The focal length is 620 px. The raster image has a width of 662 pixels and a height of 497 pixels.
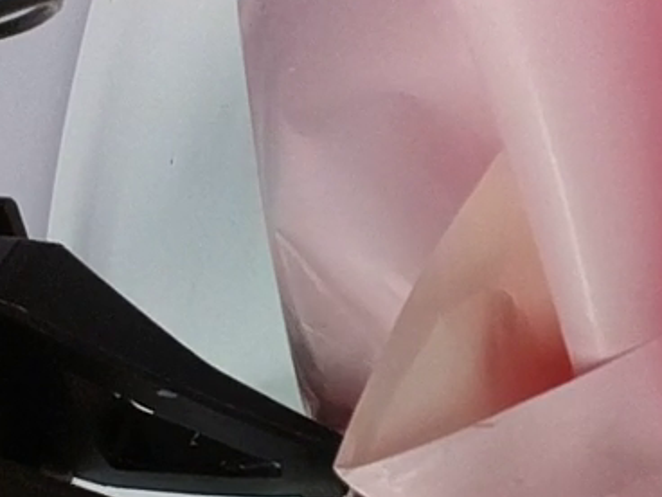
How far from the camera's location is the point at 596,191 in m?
0.072

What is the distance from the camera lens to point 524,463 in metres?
0.076

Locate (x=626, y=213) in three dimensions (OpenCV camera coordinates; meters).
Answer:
(0.037, -0.005, 0.072)

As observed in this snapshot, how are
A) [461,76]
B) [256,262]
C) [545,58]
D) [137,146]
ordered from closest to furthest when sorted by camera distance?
[545,58], [461,76], [256,262], [137,146]

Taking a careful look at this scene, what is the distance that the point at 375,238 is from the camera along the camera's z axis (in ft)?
0.373

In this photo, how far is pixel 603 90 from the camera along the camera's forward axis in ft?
0.229

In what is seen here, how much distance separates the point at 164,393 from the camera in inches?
4.12

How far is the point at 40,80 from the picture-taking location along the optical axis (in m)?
0.626

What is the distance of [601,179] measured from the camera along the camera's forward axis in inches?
2.82

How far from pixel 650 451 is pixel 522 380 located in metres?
0.021

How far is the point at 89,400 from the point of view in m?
0.112

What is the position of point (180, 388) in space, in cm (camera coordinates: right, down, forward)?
(-2.7, 2.4, 10.6)

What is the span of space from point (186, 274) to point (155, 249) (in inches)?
1.99

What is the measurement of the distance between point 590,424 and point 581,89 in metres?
0.043

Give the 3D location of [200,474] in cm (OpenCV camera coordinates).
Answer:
(-2.6, 4.3, 11.2)

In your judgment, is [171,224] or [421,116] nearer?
[421,116]

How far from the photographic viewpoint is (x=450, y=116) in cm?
11.0

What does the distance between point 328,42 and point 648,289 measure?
0.256 feet

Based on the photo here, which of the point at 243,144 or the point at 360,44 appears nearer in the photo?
the point at 360,44

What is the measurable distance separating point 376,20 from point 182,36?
0.304 metres

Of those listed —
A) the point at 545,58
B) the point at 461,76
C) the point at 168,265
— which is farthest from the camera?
the point at 168,265

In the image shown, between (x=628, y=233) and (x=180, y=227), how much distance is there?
295 millimetres

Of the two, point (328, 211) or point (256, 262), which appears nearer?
point (328, 211)
